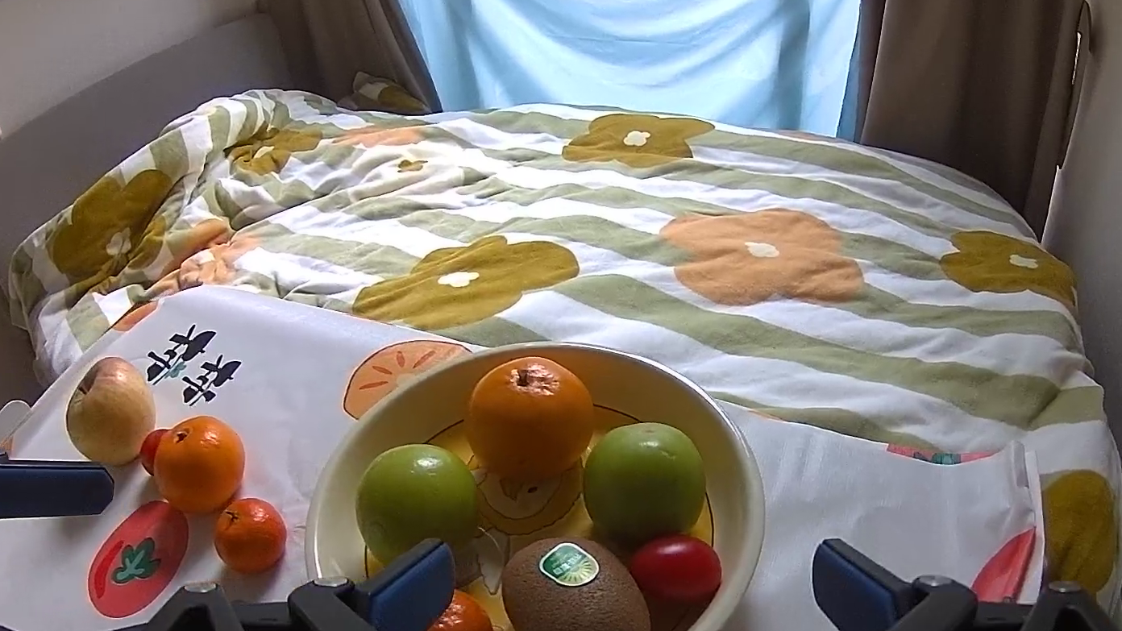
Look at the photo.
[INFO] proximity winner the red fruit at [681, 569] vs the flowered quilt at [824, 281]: the red fruit
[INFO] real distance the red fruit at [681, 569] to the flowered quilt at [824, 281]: 24 inches
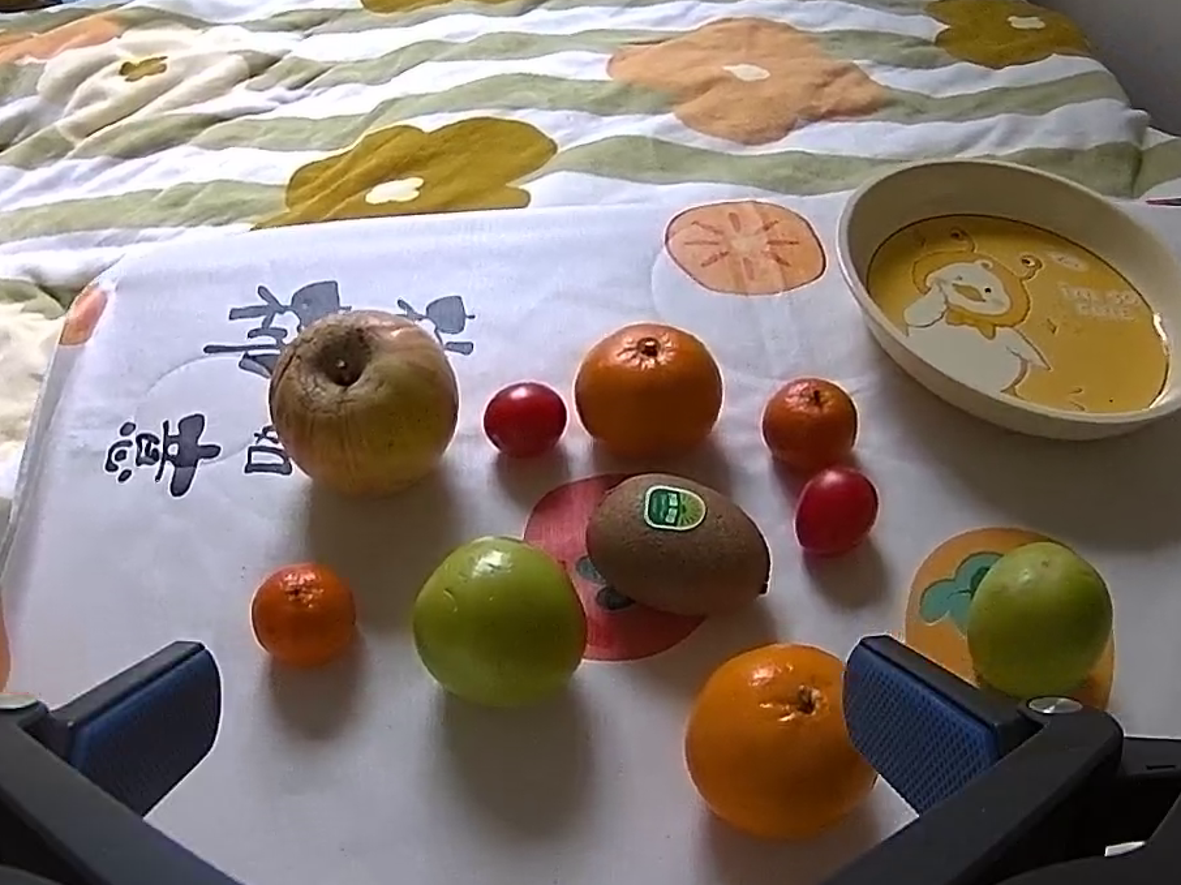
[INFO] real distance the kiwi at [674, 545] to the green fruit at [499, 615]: 3 inches
